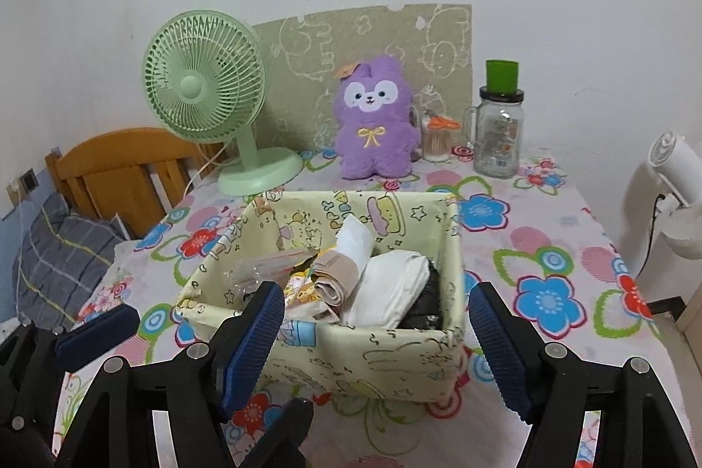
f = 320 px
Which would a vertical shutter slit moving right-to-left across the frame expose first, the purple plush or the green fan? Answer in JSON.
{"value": "the purple plush"}

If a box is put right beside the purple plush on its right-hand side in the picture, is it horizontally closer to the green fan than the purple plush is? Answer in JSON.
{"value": "no"}

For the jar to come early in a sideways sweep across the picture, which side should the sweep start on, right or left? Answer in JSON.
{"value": "right"}

